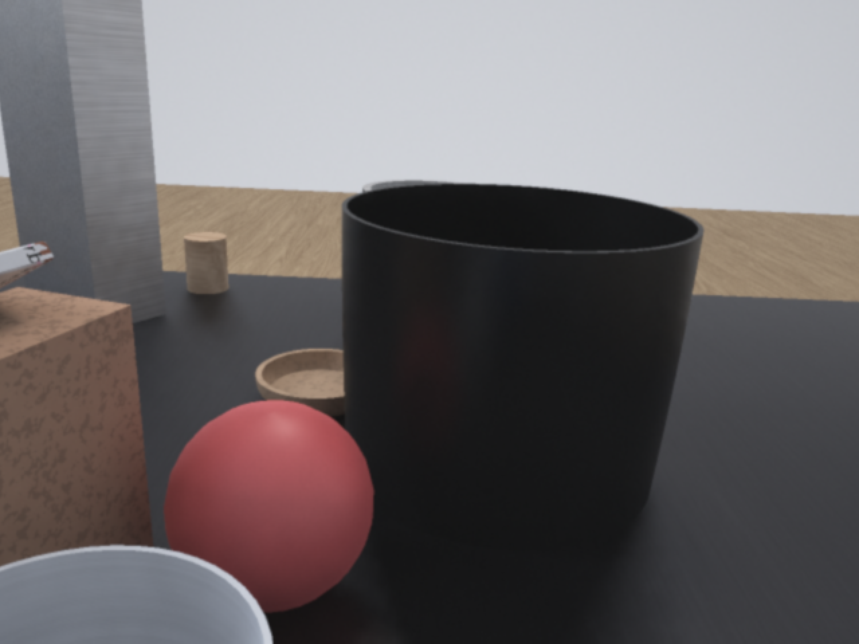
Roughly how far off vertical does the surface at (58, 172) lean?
0 degrees
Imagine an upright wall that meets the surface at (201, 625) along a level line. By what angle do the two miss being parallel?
3 degrees
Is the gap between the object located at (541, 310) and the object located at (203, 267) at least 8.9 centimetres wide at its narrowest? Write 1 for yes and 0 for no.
1
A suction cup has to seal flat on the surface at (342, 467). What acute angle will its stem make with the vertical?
50 degrees
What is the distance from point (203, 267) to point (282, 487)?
30.7 centimetres
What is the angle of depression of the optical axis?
19 degrees
